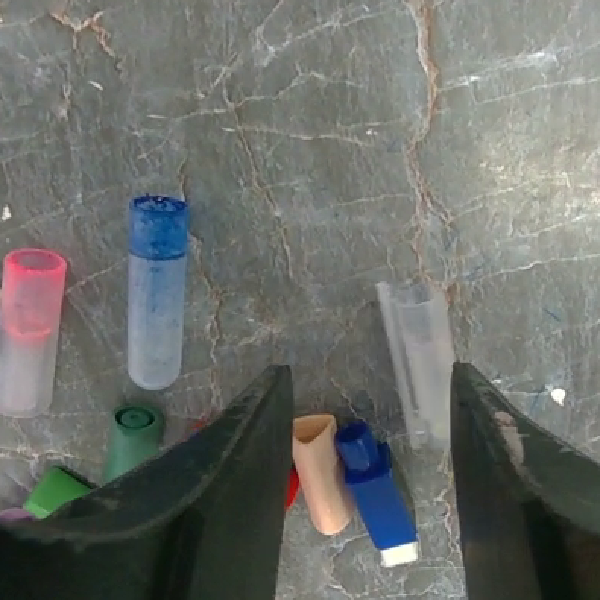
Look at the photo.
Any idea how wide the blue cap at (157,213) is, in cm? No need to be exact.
Roughly 1 centimeter

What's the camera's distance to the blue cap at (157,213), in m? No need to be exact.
Roughly 0.13 meters

